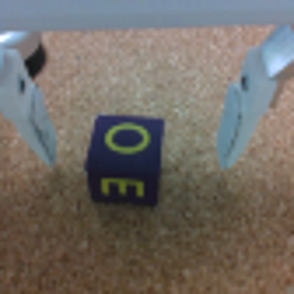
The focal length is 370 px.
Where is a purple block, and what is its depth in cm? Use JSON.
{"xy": [124, 162], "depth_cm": 17.5}
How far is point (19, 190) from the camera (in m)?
0.20
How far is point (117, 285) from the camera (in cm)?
17.2
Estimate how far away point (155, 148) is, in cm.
17.9
